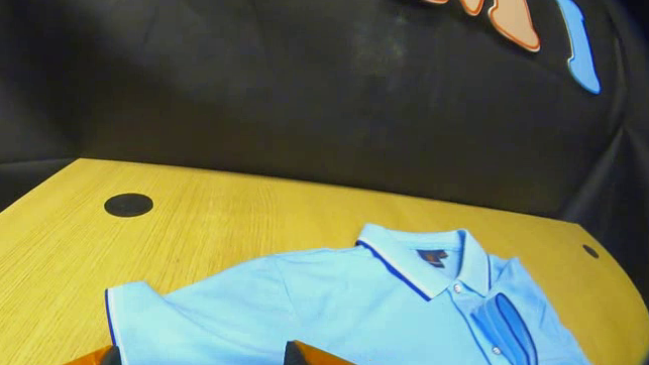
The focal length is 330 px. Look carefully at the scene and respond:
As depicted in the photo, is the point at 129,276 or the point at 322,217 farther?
the point at 322,217

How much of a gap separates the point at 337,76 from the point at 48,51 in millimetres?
368

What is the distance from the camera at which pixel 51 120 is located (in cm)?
30.7

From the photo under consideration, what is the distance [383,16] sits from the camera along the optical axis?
1.171ft

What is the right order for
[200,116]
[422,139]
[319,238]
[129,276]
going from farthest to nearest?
[422,139]
[200,116]
[319,238]
[129,276]

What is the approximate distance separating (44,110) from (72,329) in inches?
13.88

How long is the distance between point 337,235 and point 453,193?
275 mm

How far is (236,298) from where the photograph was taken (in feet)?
0.645

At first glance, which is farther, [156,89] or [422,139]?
[422,139]

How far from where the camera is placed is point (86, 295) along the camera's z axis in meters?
0.151

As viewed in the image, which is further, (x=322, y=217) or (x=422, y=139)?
(x=422, y=139)

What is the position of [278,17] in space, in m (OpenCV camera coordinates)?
(-0.035, -0.219, 0.333)

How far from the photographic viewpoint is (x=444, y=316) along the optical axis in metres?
0.240

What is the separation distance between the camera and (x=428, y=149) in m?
0.451

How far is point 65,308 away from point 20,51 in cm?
39.0

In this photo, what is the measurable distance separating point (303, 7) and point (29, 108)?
38.4 centimetres

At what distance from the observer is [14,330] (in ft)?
0.331

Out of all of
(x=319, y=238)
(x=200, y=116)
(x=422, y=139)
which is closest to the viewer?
(x=319, y=238)

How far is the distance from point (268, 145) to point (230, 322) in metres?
0.271

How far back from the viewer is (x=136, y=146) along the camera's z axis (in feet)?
1.183

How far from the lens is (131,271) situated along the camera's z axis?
188 mm

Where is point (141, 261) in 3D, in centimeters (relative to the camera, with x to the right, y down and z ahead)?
(-13.1, 6.6, 20.2)

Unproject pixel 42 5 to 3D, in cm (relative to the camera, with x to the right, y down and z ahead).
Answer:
(-31.4, -28.3, 23.4)
